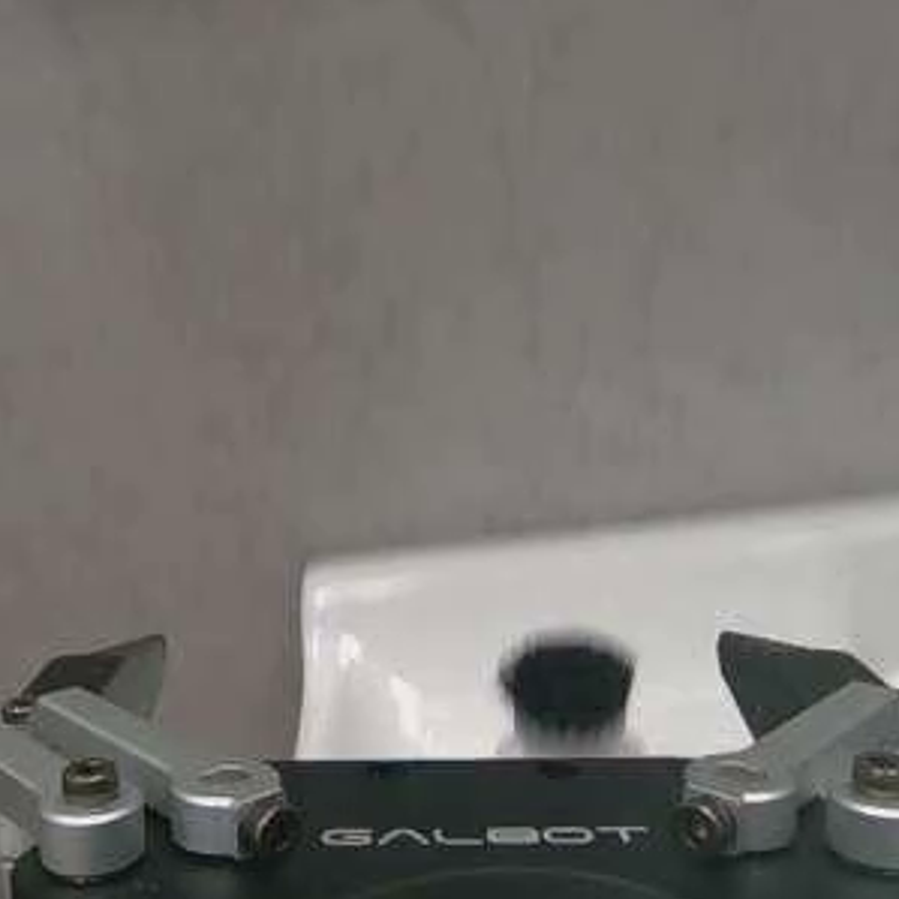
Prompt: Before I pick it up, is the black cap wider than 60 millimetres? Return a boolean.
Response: False

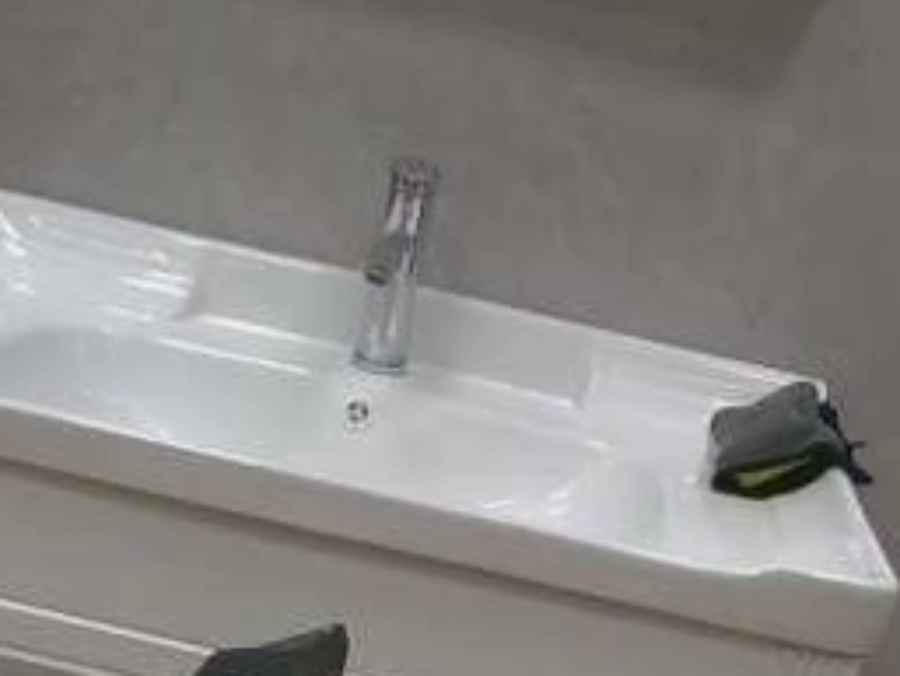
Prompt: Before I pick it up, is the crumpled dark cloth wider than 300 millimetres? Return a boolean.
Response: False

